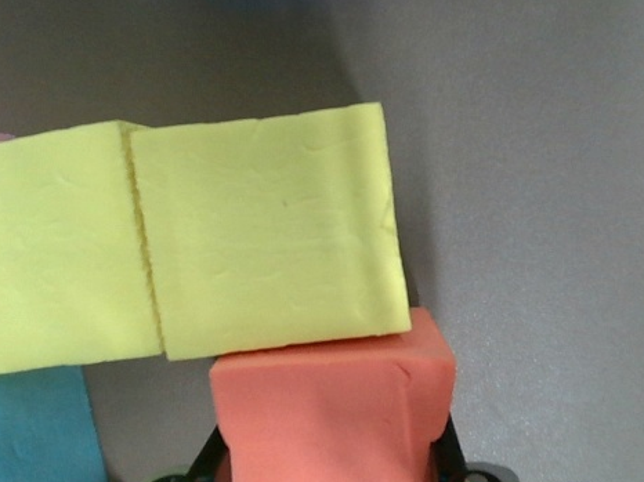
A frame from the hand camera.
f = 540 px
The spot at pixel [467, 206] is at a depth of 18.8 cm.
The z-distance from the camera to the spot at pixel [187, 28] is 18.9 cm.
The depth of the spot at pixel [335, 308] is 13.6 cm.
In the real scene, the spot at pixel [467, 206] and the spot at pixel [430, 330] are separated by 5.7 cm, point to point.
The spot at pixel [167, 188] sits 13.7 cm from the camera.
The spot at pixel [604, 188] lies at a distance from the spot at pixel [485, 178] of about 4.3 cm.
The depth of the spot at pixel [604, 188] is 18.3 cm.
